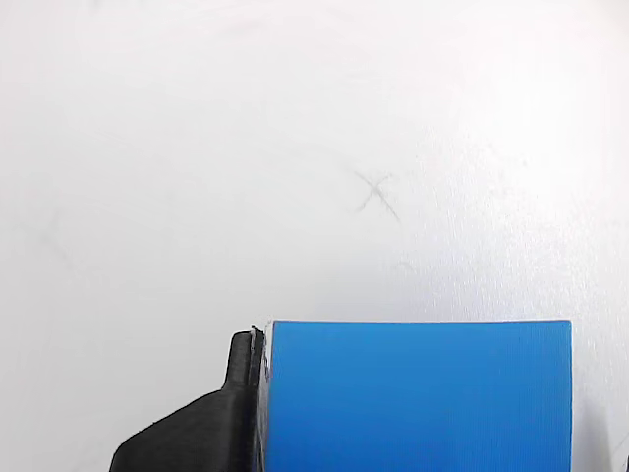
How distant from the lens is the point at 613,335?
158mm

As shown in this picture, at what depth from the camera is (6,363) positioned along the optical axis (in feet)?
0.564

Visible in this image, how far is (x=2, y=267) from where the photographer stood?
182mm
